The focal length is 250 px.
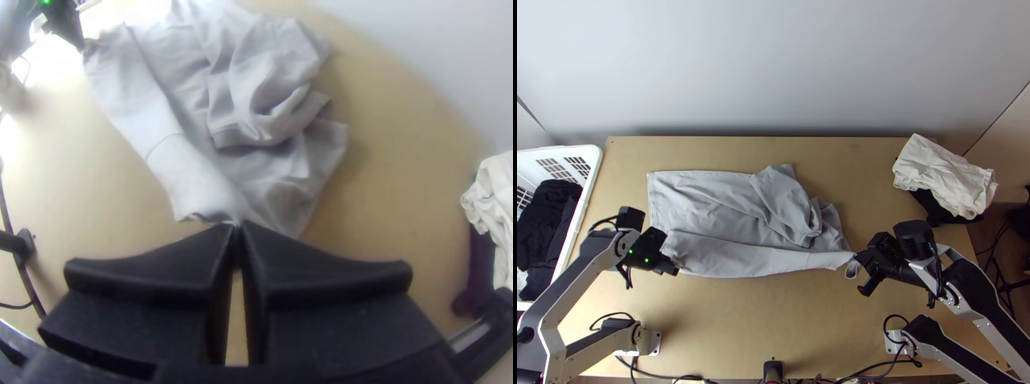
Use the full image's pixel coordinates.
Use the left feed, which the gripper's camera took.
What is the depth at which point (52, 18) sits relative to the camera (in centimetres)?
22.4

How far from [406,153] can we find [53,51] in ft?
2.586

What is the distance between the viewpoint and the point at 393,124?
0.336 metres

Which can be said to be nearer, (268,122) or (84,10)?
(268,122)

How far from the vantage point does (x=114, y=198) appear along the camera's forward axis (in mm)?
270

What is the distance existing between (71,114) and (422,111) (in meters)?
0.616

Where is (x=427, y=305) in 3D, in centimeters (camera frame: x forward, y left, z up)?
(24.2, -22.9, -15.9)

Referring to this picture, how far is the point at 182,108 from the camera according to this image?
29.3 centimetres

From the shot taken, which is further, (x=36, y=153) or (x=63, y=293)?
(x=36, y=153)

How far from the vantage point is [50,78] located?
0.338 metres

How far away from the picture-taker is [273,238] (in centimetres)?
7.8

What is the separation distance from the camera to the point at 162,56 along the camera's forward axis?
0.328 m

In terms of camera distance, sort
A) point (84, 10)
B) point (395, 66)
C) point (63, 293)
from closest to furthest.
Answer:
1. point (63, 293)
2. point (395, 66)
3. point (84, 10)

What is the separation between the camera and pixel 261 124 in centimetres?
25.6

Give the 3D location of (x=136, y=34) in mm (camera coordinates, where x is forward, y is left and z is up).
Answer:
(360, 232, 302)

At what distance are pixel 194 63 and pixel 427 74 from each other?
0.545 m

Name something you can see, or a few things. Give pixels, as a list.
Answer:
- t-shirt (196, 170)

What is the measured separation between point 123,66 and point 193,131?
0.581 feet
